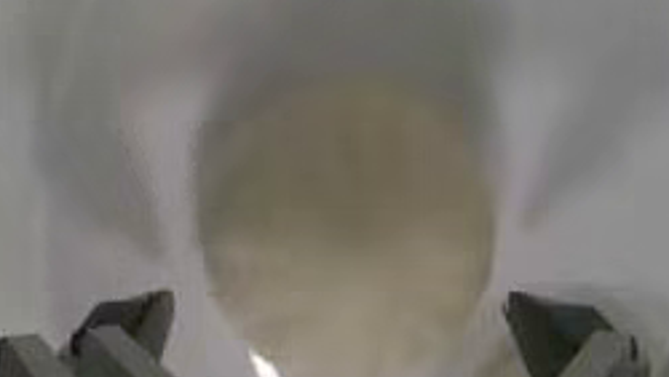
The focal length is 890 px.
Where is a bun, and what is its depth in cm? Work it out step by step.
Pixel: (346, 228)
Edges: (199, 227), (493, 227)
Span in the image = 493 - 199 = 294 px
Physical span ≈ 8.4 cm
Distance = focal length × physical span / span in the image = 890 × 8.4 / 294 = 25.4 cm
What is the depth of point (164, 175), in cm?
24.6
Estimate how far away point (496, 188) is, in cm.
25.7
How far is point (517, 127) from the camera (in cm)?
25.6
